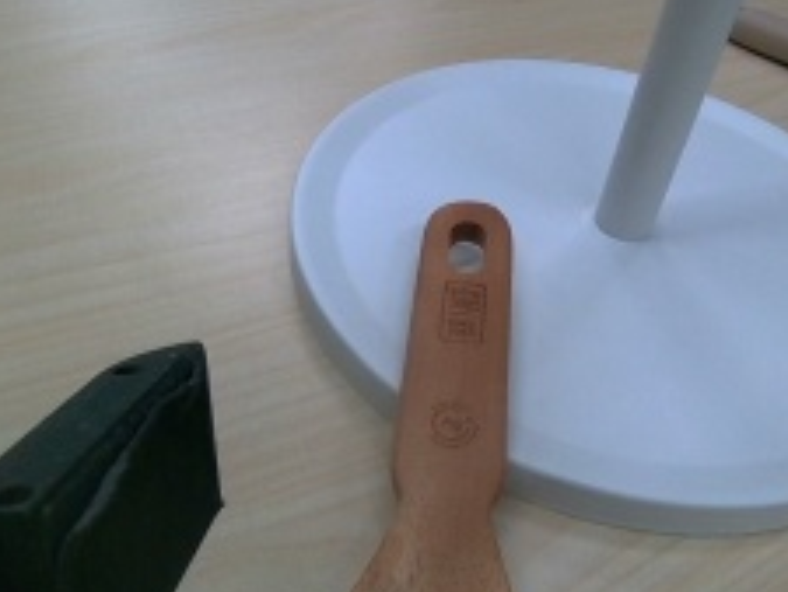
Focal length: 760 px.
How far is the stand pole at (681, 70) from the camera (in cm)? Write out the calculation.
Physical span ≈ 1.7 cm
Endpoints: (649, 58), (708, 81)
Apparent span = √((708 − 649)² + (81 − 58)²) = 63 px
Distance from the camera = focal length × physical span ÷ apparent span = 760 × 1.7 ÷ 63 = 20.5 cm
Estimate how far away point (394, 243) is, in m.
0.222
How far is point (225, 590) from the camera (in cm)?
15.7
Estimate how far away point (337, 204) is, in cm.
23.0
